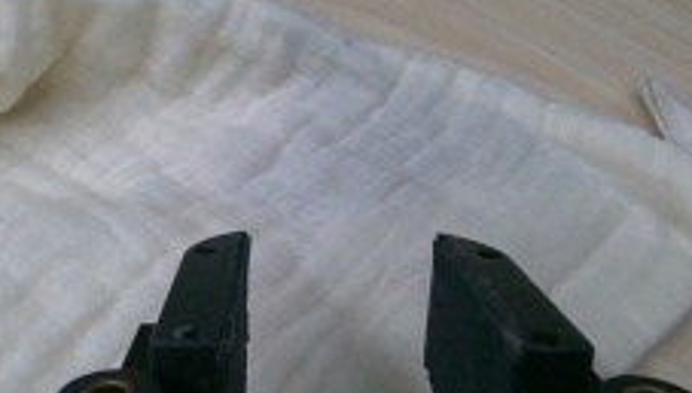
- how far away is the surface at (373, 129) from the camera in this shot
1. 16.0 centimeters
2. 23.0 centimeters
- 1
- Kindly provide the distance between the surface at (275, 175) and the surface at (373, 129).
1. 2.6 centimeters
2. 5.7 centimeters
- 1
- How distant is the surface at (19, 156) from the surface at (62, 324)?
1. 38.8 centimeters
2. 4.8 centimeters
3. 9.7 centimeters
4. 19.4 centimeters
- 2
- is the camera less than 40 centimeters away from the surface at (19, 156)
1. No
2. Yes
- 2
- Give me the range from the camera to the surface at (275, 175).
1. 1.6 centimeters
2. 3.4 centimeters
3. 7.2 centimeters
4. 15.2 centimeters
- 4
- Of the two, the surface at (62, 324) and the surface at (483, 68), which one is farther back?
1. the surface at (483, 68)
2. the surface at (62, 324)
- 1
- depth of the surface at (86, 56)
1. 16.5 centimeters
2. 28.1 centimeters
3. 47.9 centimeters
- 1
